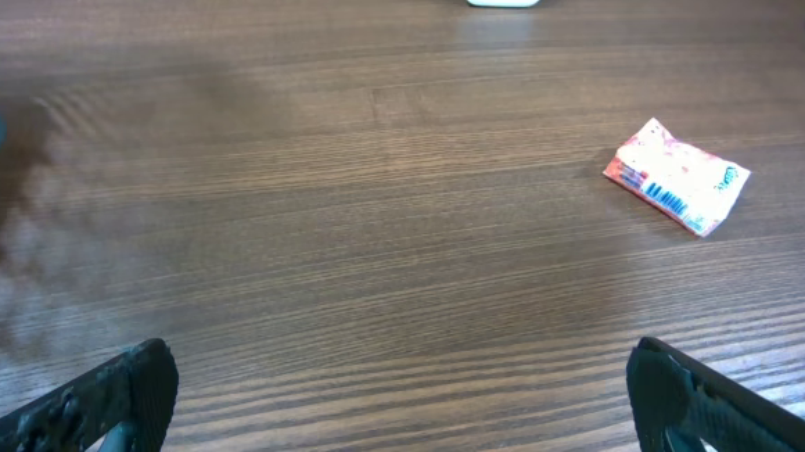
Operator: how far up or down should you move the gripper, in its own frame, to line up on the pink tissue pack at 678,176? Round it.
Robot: 4 cm down
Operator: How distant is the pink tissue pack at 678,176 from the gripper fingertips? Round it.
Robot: 27 cm
